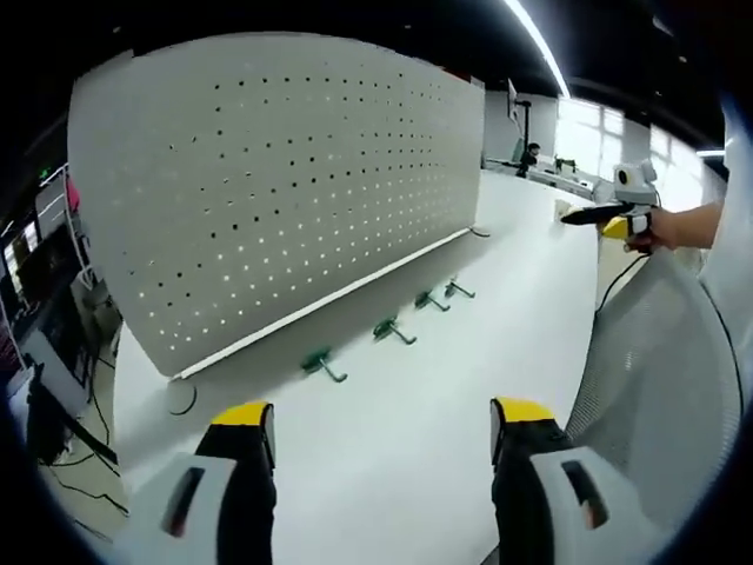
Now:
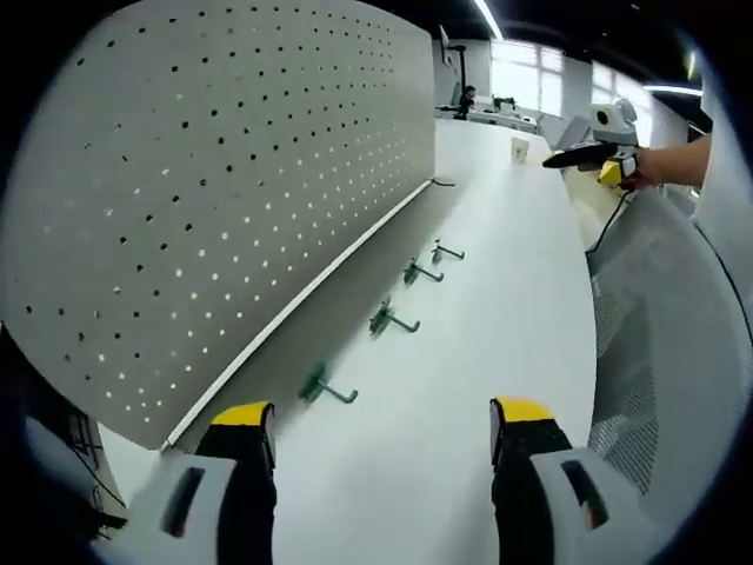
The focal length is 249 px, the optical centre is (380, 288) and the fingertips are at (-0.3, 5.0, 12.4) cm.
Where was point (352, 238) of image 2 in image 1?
[382, 264]
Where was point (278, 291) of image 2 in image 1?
[311, 287]
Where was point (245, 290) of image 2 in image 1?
[285, 278]
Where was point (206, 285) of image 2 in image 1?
[257, 264]
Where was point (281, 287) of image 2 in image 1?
[314, 285]
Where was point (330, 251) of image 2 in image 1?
[360, 268]
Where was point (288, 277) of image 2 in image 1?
[322, 279]
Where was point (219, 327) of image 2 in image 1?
[257, 299]
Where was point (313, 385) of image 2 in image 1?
[315, 362]
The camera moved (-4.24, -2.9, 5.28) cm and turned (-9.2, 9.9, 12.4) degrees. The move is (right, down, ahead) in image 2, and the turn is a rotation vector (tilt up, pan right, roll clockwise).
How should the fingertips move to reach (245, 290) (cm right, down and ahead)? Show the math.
Same point in image 1: (285, 278)
Lens distortion: small
With the camera's turn undone = (285, 278) rotated by (9.2, -9.9, -12.4) degrees = (226, 263)
Parallax in y = 263 − 290 = -27 px
Pixels from centre = 263 − 288 = -25 px
Depth = (focal length × move down − pixels from centre × move ahead) ÷ parallax = (249 × (-2.9) − (-25) × 5.28) ÷ (-27) = (-722.1 − (-132)) ÷ (-27) = -590.1 ÷ (-27) = 21.9 cm
Right of the camera ≈ -13.2 cm
Down from the camera ≈ 0.2 cm
Offset = (right, down, depth) − fingertips = (-13.2, 0.2, 21.9) − (-0.3, 5.0, 12.4) = (-12.9, -4.8, 9.5) cm
Between the fingers? no
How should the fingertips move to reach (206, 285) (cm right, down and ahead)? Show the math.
Same point in image 1: (257, 264)
Lens distortion: noticeable, but triangulation still works here
With the camera's turn undone = (257, 264) rotated by (9.2, -9.9, -12.4) degrees = (187, 254)
Parallax in y = 254 − 285 = -31 px
Pixels from centre = 254 − 288 = -34 px
Depth = (focal length × move down − pixels from centre × move ahead) ÷ parallax = (249 × (-2.9) − (-34) × 5.28) ÷ (-31) = (-722.1 − (-179.52)) ÷ (-31) = -542.58 ÷ (-31) = 17.5 cm
Right of the camera ≈ -14.8 cm
Down from the camera ≈ -0.3 cm
Offset = (right, down, depth) − fingertips = (-14.8, -0.3, 17.5) − (-0.3, 5.0, 12.4) = (-14.5, -5.3, 5.1) cm
Between the fingers? no
